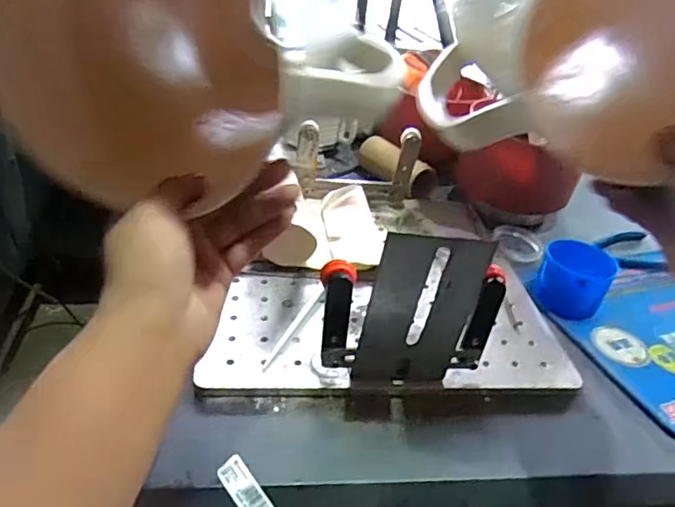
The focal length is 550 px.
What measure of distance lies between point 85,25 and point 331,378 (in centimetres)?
45.1

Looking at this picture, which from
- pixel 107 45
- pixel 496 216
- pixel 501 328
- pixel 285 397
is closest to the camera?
pixel 285 397

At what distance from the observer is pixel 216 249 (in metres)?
0.328

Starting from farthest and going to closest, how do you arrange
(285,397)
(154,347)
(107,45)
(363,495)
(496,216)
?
(496,216)
(107,45)
(285,397)
(363,495)
(154,347)

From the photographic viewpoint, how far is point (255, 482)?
337 mm

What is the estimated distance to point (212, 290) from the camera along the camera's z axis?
1.003 feet

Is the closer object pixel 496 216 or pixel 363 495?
pixel 363 495

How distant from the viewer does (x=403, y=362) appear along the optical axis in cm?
40.1

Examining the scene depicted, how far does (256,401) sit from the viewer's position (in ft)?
1.271

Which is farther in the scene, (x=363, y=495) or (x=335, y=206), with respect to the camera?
(x=335, y=206)

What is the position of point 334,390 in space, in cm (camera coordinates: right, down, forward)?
(-0.2, 10.0, 40.2)

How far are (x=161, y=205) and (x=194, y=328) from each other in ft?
0.211

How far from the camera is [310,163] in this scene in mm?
594

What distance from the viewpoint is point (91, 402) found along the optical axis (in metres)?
0.221

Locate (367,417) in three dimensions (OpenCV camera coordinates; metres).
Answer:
(0.021, 0.115, 0.387)

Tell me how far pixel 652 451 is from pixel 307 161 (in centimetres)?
40.4

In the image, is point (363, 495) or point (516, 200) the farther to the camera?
point (516, 200)

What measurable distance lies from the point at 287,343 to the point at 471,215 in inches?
11.68

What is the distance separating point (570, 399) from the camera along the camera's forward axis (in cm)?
42.1

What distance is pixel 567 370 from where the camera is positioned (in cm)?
44.1

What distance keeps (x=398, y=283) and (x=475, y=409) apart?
4.82 inches

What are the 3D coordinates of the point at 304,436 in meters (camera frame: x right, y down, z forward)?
(-0.022, 0.122, 0.367)

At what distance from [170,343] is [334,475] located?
0.501 feet
